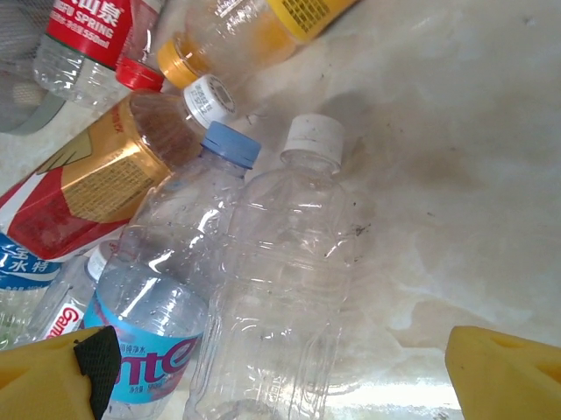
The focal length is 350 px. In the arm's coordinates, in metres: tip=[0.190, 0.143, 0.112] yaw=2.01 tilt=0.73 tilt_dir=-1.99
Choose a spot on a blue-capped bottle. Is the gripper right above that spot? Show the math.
Blue-capped bottle: pixel (149, 332)
Where the gripper would land: (379, 292)
Gap right in the image ≈ -0.106 m
Gap up in the image ≈ -0.020 m
Image right, in the arm's axes = (cos(yaw), sin(yaw)) = (cos(2.01), sin(2.01)) = (-0.425, 0.905)
Image up, in the arm's axes = (-sin(yaw), cos(yaw)) = (-0.905, -0.425)
Move = gap right * image right + gap up * image up = -0.106 * (-0.425, 0.905) + (-0.020) * (-0.905, -0.425) = (0.063, -0.087) m
Target = tip + move = (0.190, 0.143) + (0.063, -0.087) = (0.253, 0.056) m
Length of the move = sqrt(0.063^2 + (-0.087)^2) = 0.107 m
Lined up (within 0.02 m)? 0.107 >= 0.02, so no
